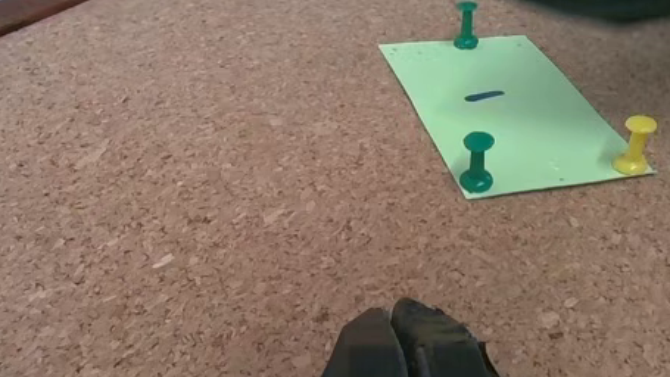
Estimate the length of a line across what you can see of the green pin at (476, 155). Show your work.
True size ≈ 1.4 cm
Opposite edges: (475, 192), (478, 132)
Size in the image = √((478 - 475)² + (192 - 132)²) = 60 px
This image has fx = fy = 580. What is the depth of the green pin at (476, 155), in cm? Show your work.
Distance from the camera = focal length × true size / size in the image = 580 × 1.4 / 60 = 13.5 cm
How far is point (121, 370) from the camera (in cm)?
10.1
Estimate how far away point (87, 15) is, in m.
0.191
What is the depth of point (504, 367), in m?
0.105
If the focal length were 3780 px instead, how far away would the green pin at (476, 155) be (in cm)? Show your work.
Distance from the camera = focal length × true size / size in the image = 3780 × 1.4 / 60 = 88.2 cm
